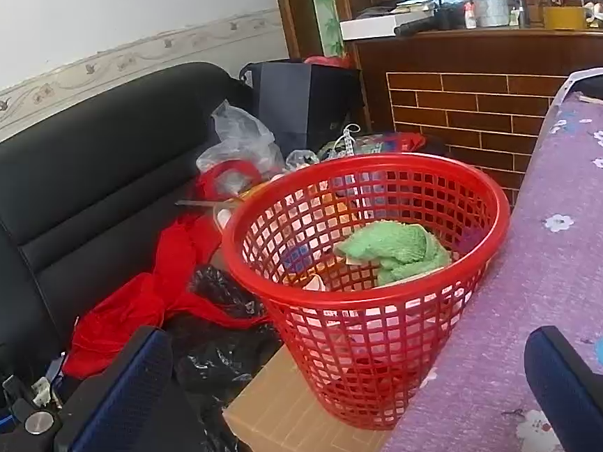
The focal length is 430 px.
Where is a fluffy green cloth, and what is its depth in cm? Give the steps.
Location: (404, 251)
Endpoints: (352, 262), (434, 236)
Apparent size = √((434 − 352)² + (262 − 236)²) = 86 px
Real size ≈ 7.4 cm
Distance from the camera = focal length × real size ÷ apparent size = 430 × 7.4 ÷ 86 = 37.0 cm
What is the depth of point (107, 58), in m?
1.13
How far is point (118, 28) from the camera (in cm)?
114.1
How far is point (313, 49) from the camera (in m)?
1.50
